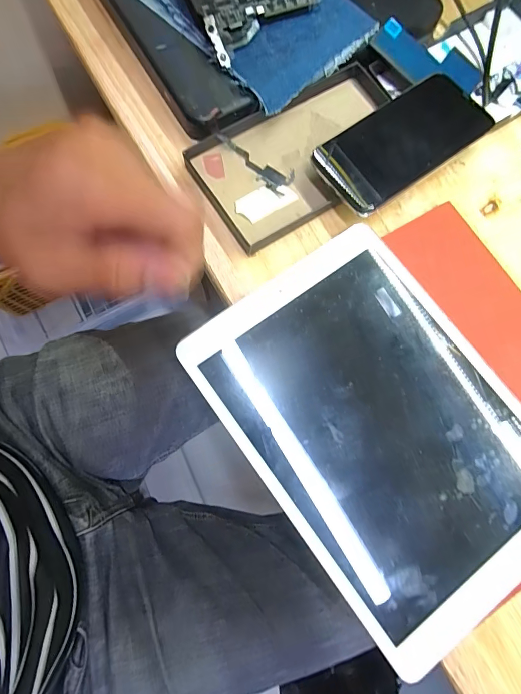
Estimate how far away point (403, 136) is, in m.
0.28
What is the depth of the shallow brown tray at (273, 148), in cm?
29.7
